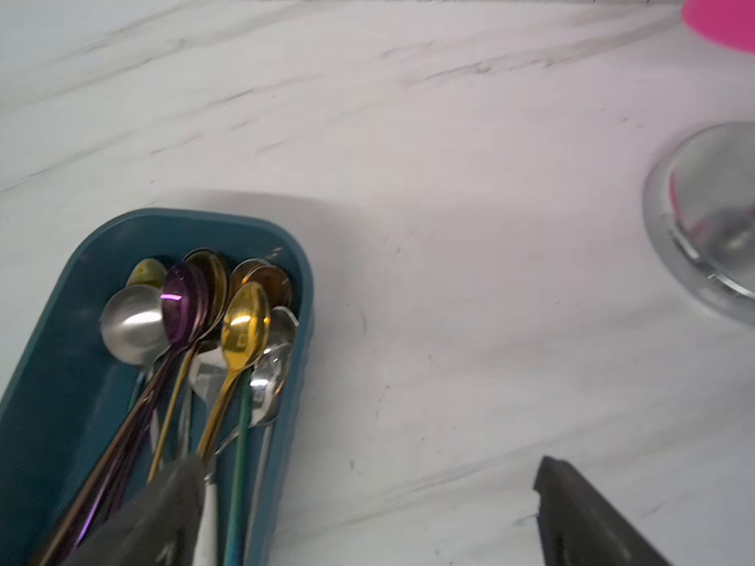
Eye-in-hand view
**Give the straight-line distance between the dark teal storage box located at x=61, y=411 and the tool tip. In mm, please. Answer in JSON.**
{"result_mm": 267}

